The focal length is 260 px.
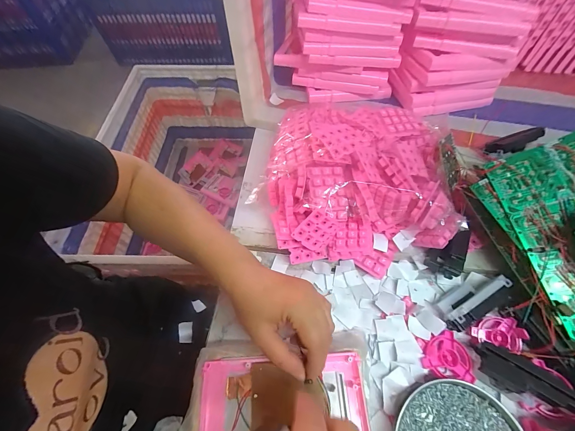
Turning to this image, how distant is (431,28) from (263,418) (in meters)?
0.571

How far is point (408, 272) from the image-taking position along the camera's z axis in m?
0.362

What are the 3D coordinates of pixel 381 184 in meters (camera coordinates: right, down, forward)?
(0.122, -0.041, 0.343)

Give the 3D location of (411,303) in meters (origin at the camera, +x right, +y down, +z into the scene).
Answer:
(0.160, 0.114, 0.341)

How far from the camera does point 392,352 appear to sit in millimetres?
311

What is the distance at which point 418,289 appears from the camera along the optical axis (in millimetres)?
350

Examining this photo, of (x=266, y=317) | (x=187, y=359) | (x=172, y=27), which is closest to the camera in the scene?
(x=266, y=317)

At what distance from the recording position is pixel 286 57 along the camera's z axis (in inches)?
18.70

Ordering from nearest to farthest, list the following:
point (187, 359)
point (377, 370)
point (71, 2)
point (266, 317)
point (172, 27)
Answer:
point (266, 317), point (377, 370), point (187, 359), point (172, 27), point (71, 2)

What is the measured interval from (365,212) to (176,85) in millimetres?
1095

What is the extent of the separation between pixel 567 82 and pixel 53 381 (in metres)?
0.916

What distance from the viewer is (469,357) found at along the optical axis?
30.5 centimetres

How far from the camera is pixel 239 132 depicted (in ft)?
4.288

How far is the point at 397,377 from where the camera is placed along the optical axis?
298 millimetres

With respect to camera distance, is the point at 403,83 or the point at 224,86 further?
the point at 224,86

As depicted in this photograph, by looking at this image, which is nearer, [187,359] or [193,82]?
[187,359]

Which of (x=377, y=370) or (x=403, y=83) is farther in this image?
(x=403, y=83)

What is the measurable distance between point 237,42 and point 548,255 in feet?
1.572

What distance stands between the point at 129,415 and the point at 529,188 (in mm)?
563

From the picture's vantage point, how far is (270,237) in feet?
1.253

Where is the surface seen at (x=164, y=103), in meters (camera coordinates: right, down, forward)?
(-0.548, -0.501, 1.171)

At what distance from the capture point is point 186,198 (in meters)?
0.344

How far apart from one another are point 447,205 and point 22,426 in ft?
1.394
